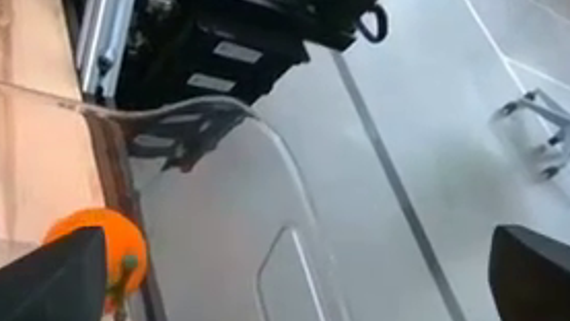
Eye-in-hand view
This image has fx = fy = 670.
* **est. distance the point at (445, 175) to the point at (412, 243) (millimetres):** 493
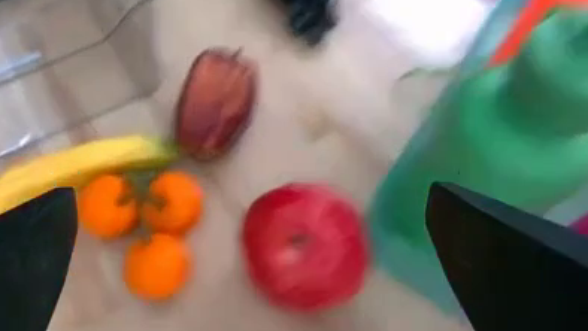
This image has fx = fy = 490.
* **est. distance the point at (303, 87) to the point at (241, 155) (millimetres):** 85
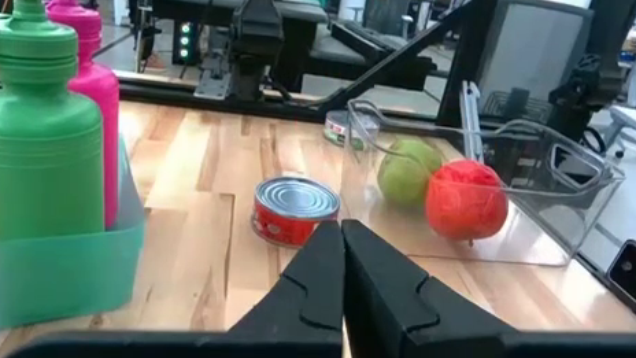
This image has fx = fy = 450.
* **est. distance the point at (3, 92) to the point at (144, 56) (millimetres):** 985
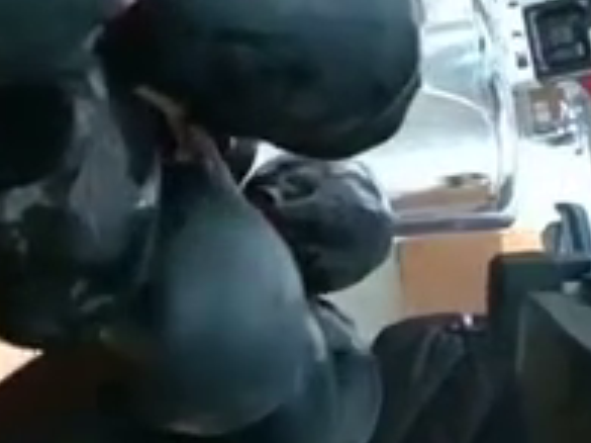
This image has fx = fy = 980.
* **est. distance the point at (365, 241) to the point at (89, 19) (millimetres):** 48
